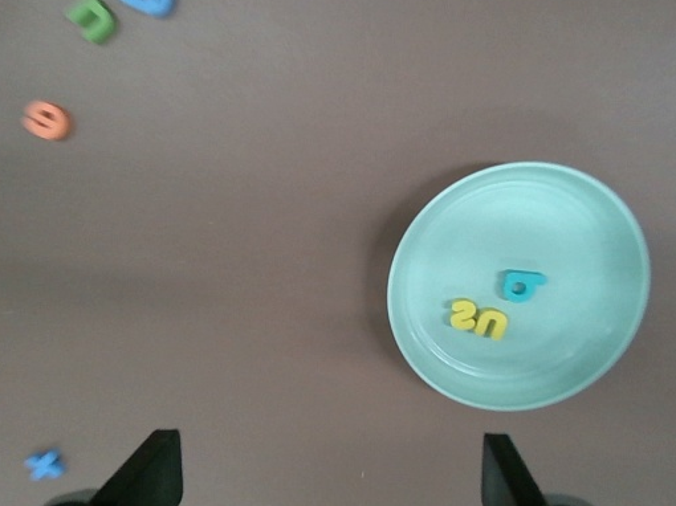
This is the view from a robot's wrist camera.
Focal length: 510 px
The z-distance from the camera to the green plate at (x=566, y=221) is 38.0 centimeters.
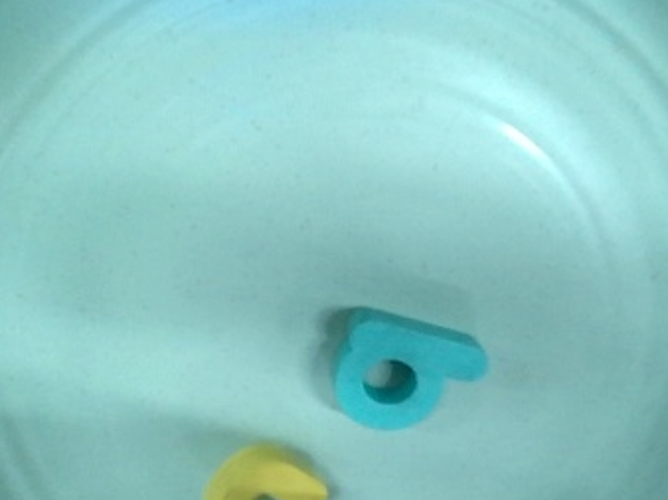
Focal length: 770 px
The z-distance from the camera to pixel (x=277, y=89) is 15.0 centimeters.
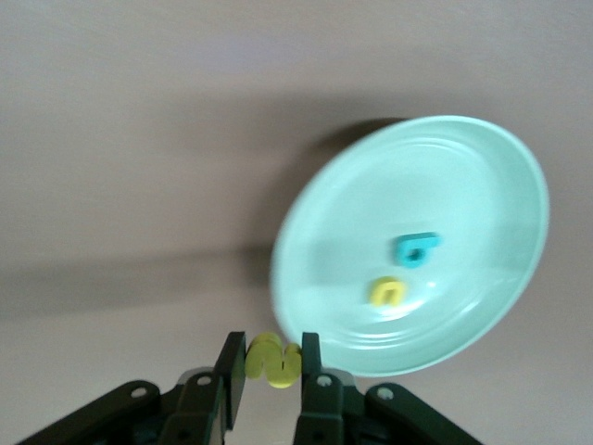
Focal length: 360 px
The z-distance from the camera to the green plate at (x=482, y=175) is 24.4 centimeters.
